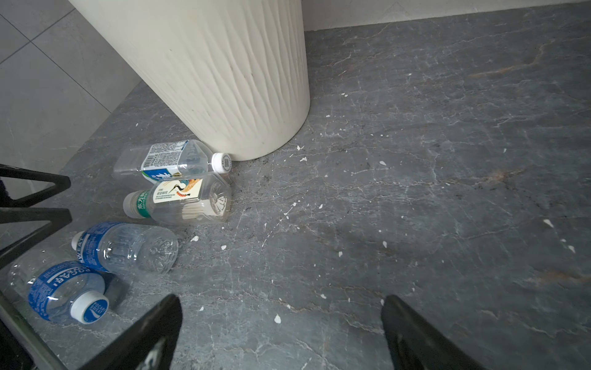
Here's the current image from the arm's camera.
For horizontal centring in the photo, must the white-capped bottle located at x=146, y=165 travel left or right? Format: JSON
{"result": "right"}

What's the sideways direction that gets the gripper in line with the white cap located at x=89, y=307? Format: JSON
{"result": "left"}

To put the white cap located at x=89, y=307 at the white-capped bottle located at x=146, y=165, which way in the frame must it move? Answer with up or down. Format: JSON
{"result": "up"}

